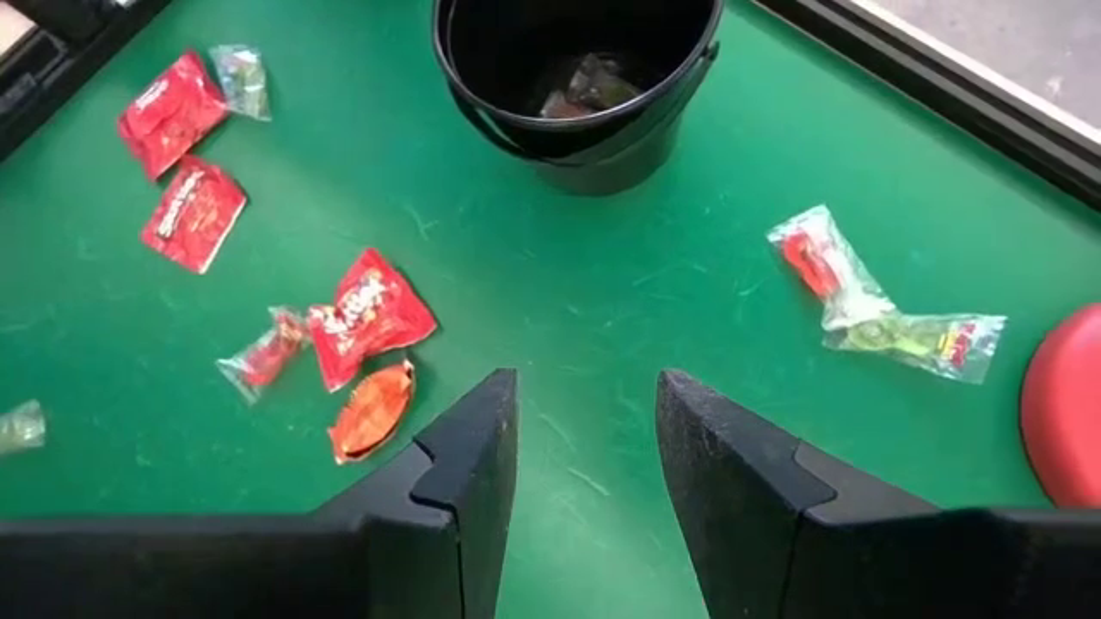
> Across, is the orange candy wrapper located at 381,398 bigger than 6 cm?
no
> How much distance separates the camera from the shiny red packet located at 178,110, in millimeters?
The shiny red packet located at 178,110 sits about 453 mm away.
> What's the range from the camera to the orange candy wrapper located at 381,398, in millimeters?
Looks like 349 mm.
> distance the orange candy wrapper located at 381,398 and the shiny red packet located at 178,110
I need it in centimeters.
About 31.1 cm, straight-line.
